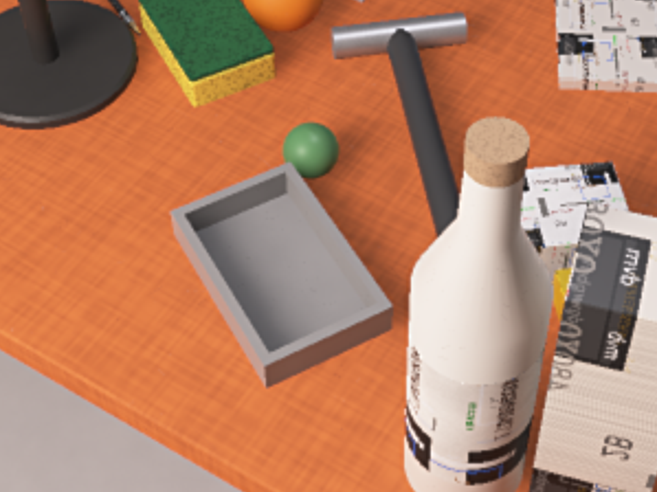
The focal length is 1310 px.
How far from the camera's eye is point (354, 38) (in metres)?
1.058

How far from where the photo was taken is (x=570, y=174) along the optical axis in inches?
36.84

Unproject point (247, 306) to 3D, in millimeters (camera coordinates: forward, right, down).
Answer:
(920, -57, 42)

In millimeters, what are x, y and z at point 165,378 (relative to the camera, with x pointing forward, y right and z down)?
(889, -109, 89)

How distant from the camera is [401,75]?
103.2 centimetres

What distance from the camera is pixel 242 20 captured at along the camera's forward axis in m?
1.058

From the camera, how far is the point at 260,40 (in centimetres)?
104.3

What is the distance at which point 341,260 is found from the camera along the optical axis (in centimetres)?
92.6

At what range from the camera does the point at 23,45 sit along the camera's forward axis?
1076 millimetres

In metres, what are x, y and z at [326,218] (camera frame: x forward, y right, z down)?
(0.936, -0.002, -0.020)

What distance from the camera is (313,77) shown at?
1064mm

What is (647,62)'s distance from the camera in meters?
1.050
